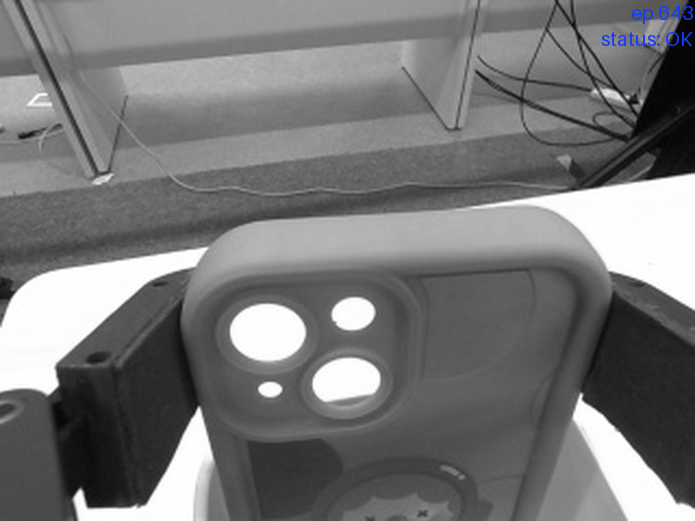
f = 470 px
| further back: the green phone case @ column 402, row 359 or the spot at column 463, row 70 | the spot at column 463, row 70 |
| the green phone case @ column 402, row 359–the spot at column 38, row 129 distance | 199.6cm |
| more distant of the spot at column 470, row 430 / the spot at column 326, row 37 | the spot at column 326, row 37 |
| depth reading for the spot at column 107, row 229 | 132.1cm |
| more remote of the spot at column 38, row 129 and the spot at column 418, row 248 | the spot at column 38, row 129 |
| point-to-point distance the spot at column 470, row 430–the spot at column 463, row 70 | 160.1cm |
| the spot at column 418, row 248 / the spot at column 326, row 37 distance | 146.0cm |
